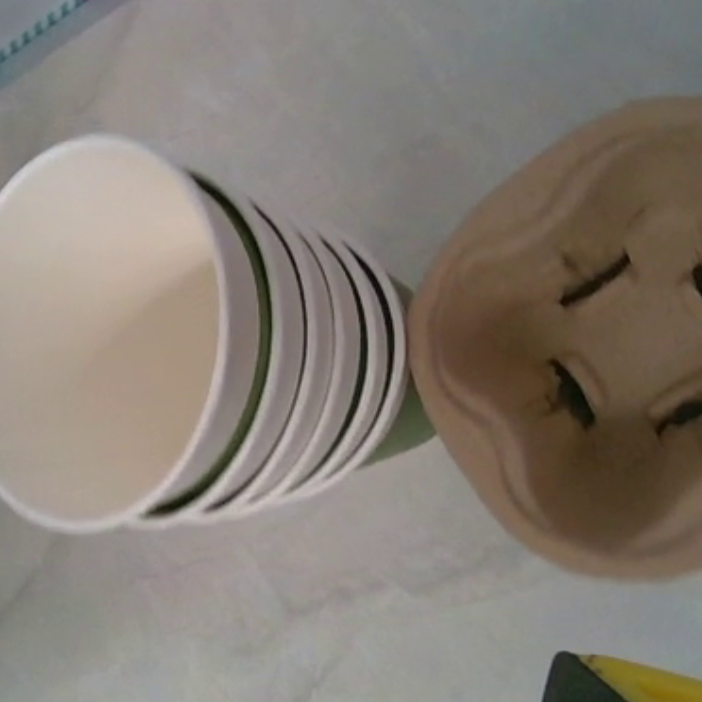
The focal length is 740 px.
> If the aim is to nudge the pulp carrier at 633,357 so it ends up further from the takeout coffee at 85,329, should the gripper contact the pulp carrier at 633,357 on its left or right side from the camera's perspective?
Left.
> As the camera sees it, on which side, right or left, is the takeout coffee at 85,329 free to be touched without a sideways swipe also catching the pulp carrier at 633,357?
Left.
